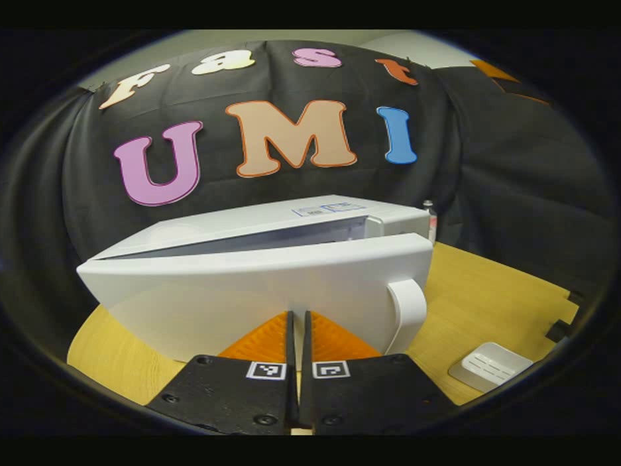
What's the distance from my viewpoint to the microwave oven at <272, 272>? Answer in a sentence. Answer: The microwave oven at <272, 272> has a depth from the camera of 4.9in.
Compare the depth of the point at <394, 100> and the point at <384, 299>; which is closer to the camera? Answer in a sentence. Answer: Out of the point at <394, 100> and the point at <384, 299>, closest to the camera is the point at <384, 299>.
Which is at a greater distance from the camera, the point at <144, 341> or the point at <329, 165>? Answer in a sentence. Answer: Measured from the camera, the farther of the point at <144, 341> and the point at <329, 165> is the point at <329, 165>.
